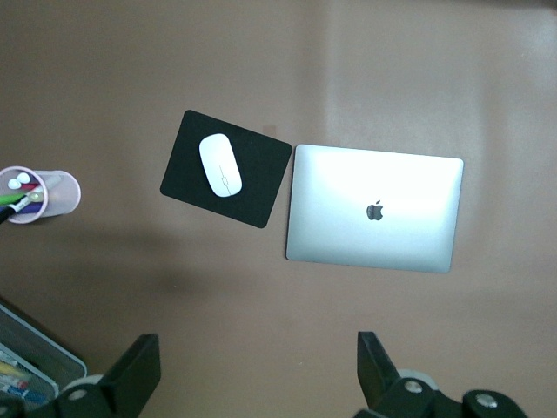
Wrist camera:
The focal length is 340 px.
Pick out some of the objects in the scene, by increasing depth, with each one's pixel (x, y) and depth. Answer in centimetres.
1. green pen: [9, 198], 51.6 cm
2. gray mesh basket: [34, 368], 53.4 cm
3. blue pen: [32, 207], 53.7 cm
4. white pen cup: [64, 198], 58.8 cm
5. white computer mouse: [218, 161], 59.5 cm
6. black mouse pad: [263, 160], 61.2 cm
7. silver laptop: [349, 206], 61.3 cm

